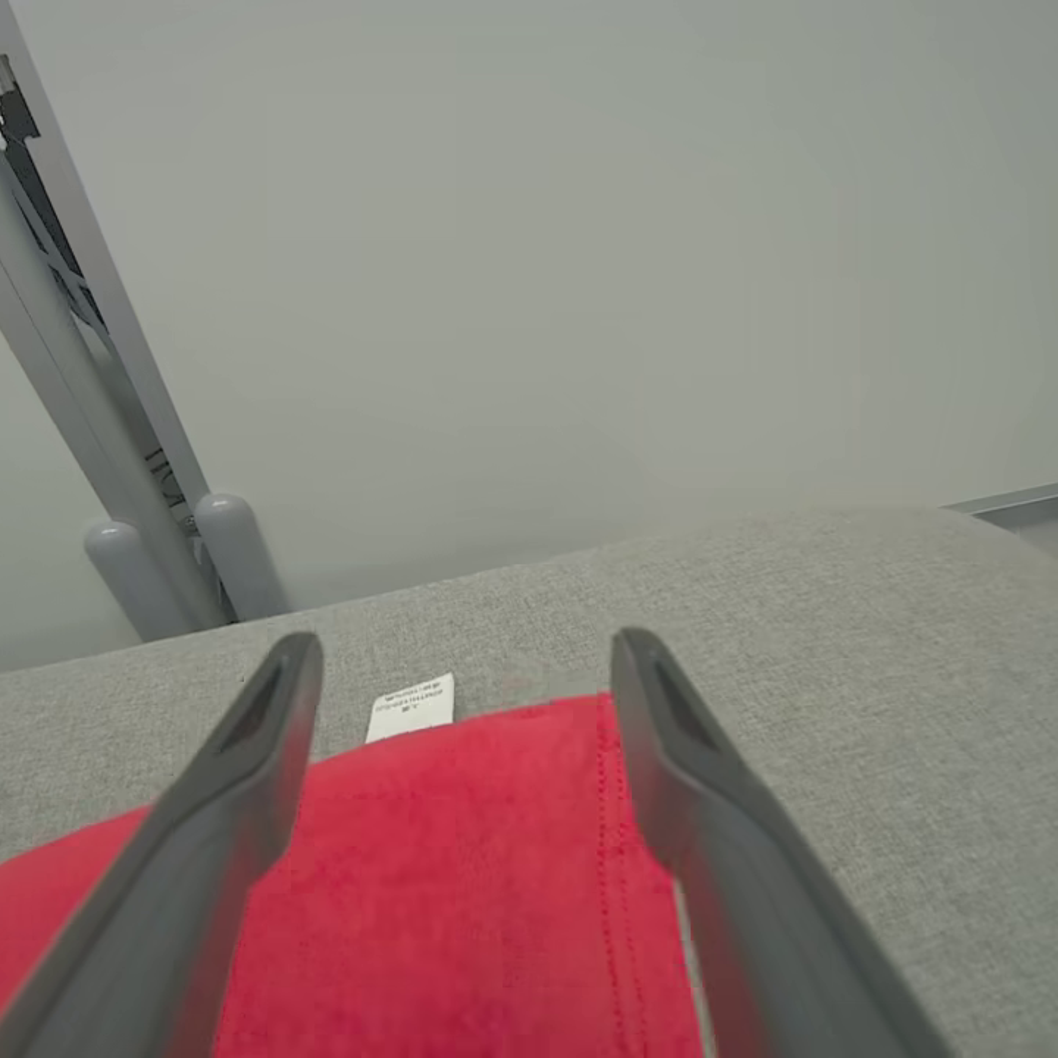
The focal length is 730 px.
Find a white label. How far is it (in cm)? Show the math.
Pixel: (419, 707)
Edges: (371, 717), (452, 697)
Size in pixels = sqrt((452 - 371)**2 + (717 - 697)**2) = 83 px
Physical size ~ 2.6 cm
Distance from the camera = focal length * physical size / size in pixels = 730 * 2.6 / 83 = 22.9 cm
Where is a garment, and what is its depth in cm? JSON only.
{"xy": [406, 949], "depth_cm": 16.9}
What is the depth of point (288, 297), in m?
0.417
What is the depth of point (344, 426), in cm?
47.9
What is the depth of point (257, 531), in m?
0.523
